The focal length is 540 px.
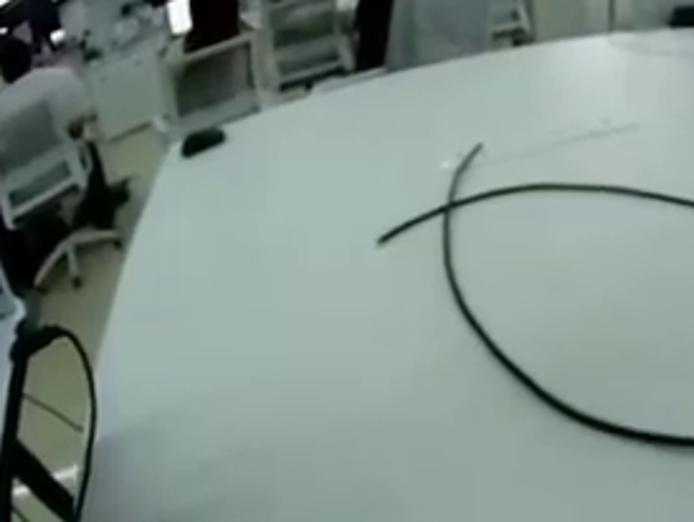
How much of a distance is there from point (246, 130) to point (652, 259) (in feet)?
2.857

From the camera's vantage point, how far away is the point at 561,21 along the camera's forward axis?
3062mm

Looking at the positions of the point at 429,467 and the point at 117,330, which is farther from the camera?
the point at 117,330

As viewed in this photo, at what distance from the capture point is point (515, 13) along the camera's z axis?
3095 millimetres

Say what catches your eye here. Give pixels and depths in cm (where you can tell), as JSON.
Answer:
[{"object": "black cable", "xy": [533, 383]}, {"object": "white table", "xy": [295, 467], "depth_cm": 34.6}]

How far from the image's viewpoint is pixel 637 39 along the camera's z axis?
1.145 meters

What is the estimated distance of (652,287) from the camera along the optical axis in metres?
0.384

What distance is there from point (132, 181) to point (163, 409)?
3650mm

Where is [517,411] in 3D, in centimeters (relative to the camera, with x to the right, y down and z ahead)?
(10.9, 9.9, 32.7)

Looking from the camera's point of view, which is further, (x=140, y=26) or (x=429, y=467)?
(x=140, y=26)

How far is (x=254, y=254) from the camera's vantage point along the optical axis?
0.612 metres

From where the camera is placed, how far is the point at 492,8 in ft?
4.693

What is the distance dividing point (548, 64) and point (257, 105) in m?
1.639

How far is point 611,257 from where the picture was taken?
43.1 cm

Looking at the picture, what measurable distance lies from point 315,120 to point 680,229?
28.52 inches

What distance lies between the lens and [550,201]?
0.536m

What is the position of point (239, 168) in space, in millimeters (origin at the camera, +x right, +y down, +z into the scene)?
(-189, -155, 892)

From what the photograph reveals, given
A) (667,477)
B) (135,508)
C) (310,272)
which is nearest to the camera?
(667,477)
